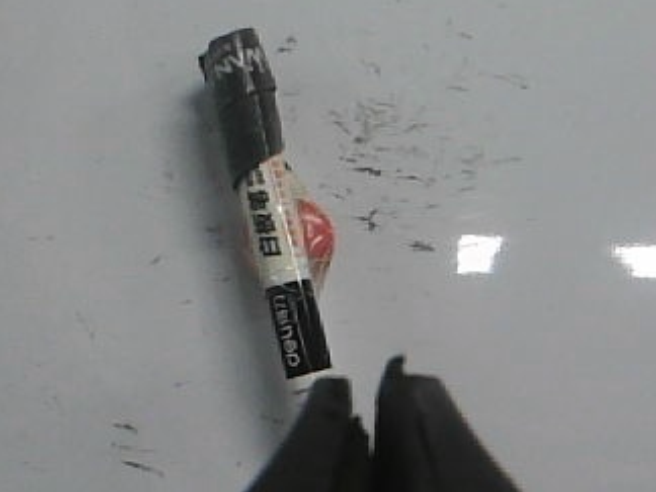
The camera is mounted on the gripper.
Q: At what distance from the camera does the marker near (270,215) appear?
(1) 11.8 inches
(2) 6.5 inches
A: 1
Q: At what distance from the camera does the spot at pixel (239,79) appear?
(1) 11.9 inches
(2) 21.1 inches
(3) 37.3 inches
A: 1
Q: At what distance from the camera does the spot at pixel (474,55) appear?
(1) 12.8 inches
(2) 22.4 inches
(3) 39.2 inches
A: 1
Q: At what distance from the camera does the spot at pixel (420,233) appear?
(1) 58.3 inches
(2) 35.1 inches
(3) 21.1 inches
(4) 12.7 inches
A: 4
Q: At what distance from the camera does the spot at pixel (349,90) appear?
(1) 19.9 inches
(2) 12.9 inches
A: 2
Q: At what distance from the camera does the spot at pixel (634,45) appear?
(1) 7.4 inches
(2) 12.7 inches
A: 2
